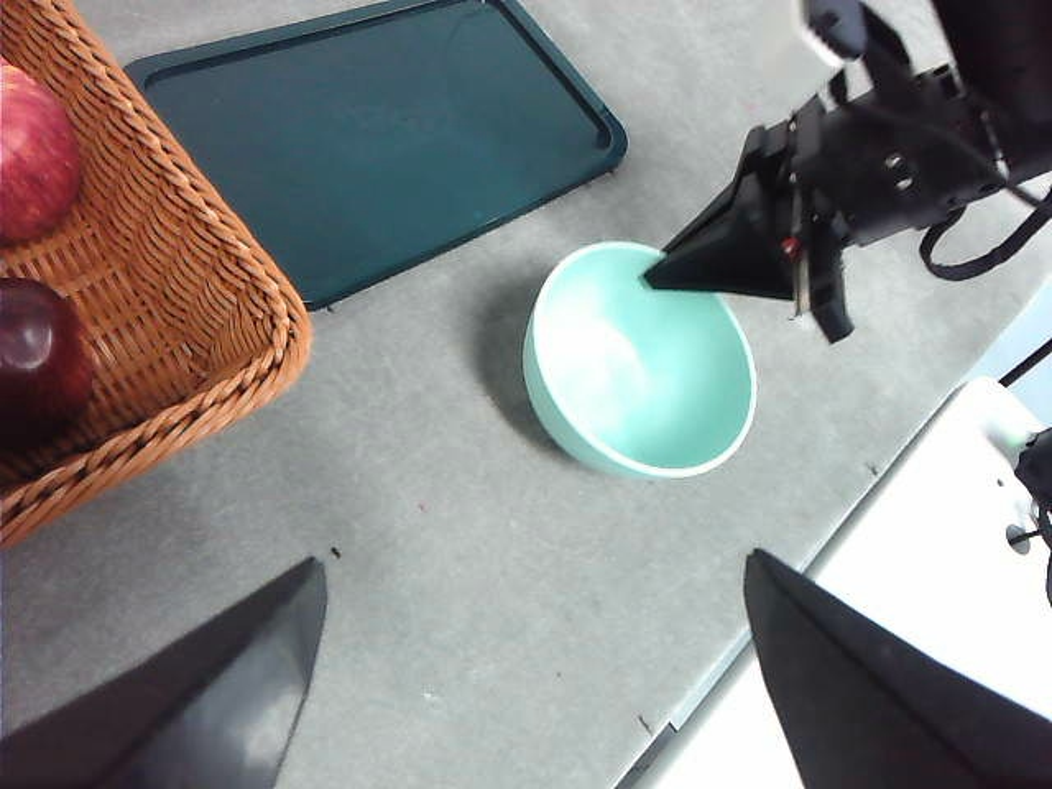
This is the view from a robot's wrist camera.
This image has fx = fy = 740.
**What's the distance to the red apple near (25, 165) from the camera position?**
Approximately 28.0 centimetres

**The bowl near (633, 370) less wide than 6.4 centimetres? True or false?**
False

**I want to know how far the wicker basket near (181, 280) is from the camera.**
Approximately 31.9 centimetres

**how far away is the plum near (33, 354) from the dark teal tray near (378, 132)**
Approximately 23.4 centimetres

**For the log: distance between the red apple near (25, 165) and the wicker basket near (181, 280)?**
Approximately 6.7 centimetres

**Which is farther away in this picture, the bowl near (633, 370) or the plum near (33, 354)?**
The bowl

